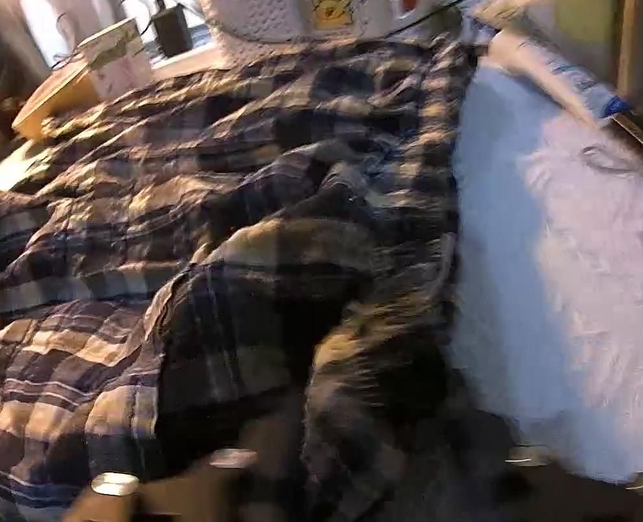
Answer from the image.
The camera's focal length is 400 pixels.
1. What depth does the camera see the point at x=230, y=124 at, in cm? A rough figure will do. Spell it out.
twenty-four centimetres
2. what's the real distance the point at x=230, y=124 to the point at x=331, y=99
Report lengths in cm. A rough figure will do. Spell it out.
six centimetres
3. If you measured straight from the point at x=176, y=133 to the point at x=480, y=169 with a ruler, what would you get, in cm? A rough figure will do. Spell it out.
twenty-one centimetres
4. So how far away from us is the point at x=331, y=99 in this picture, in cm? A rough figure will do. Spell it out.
twenty-three centimetres
